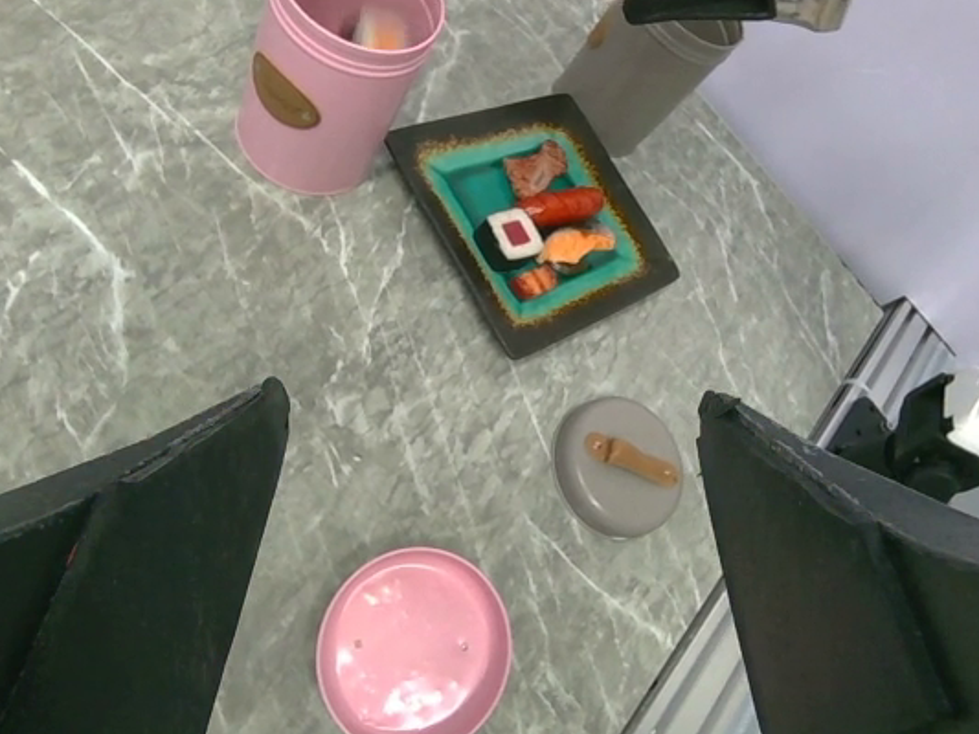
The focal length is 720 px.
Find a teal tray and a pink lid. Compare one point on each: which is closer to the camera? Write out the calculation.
Teal tray: at (450, 158), depth ≈ 59.4 cm
Pink lid: at (414, 639), depth ≈ 43.2 cm
Comparison: 43.2 < 59.4
Closer: pink lid
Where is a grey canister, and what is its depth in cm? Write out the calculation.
Position in the image: (629, 74)
Edges: (603, 16), (683, 96)
Apparent span = √((683 − 603)² + (96 − 16)²) = 113 px
Physical span ≈ 10.0 cm
Depth = focal length × physical span / apparent span = 720 × 10.0 / 113 = 63.7 cm
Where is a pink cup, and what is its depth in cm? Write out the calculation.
Position in the image: (324, 94)
Edges: (260, 27), (402, 99)
Apparent span = √((402 − 260)² + (99 − 27)²) = 159 px
Physical span ≈ 9.6 cm
Depth = focal length × physical span / apparent span = 720 × 9.6 / 159 = 43.5 cm
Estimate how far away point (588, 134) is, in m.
0.671
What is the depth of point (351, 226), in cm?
54.3
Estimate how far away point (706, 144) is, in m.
0.798
